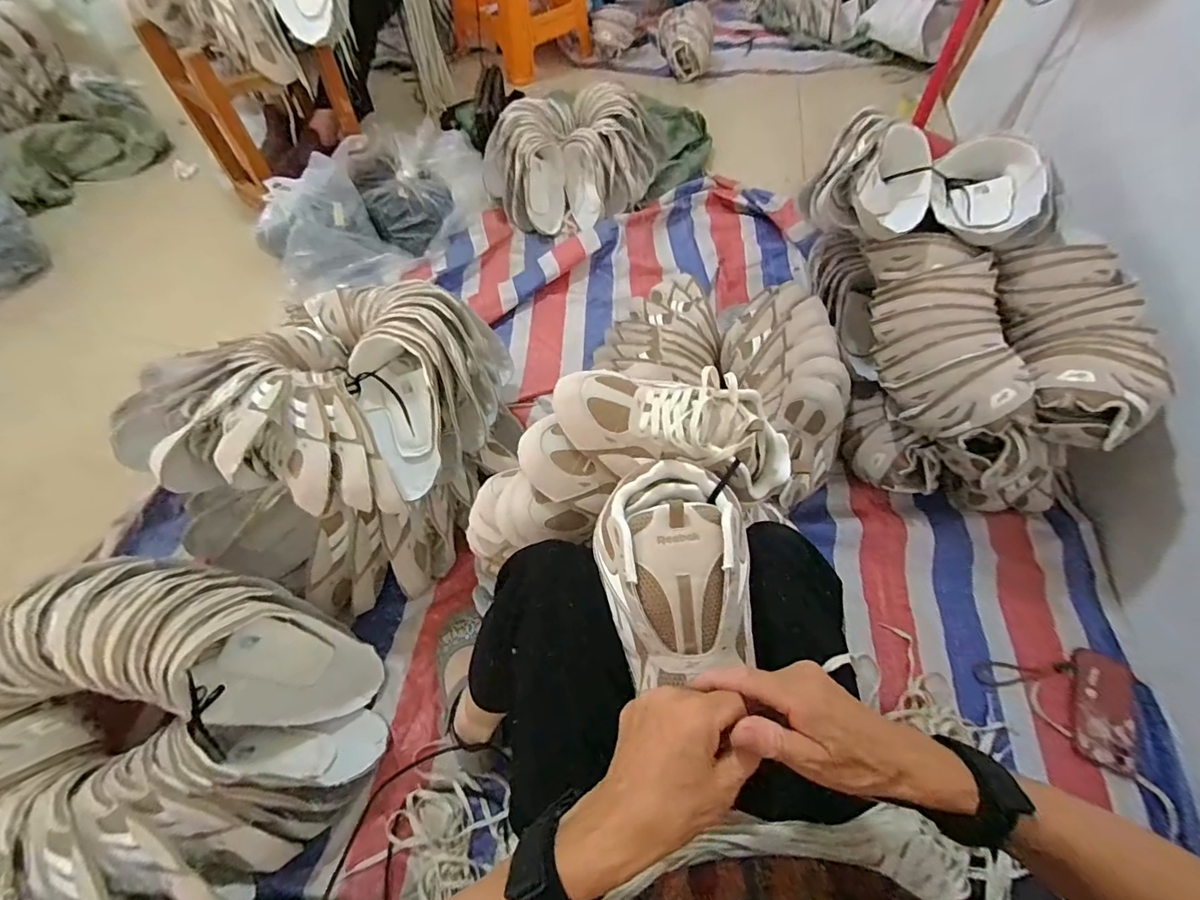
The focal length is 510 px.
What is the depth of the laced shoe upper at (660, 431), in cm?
54.0
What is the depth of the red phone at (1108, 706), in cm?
76.0
